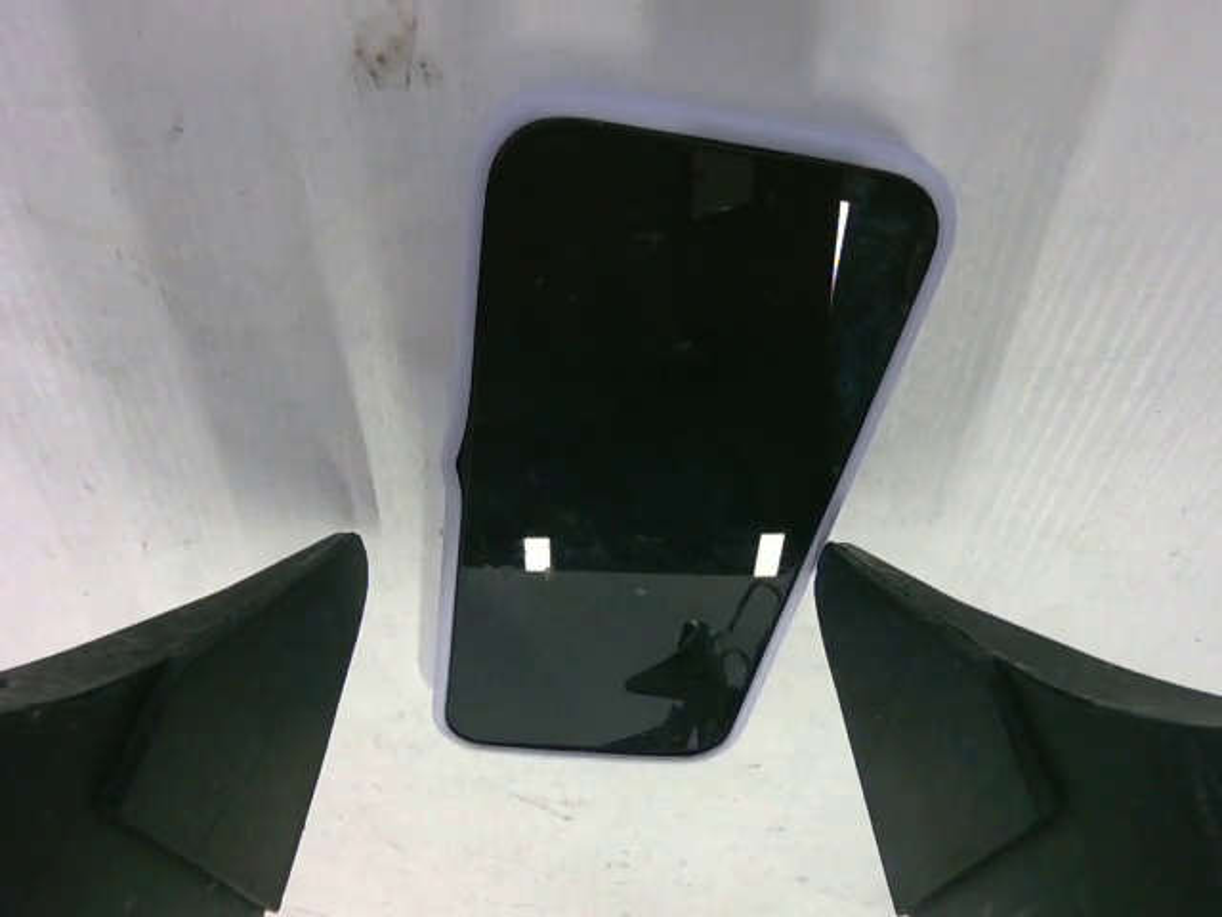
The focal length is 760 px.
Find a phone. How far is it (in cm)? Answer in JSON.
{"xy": [701, 287], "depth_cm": 11.7}
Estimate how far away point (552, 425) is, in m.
0.13
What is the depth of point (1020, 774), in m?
0.08
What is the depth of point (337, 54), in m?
0.10
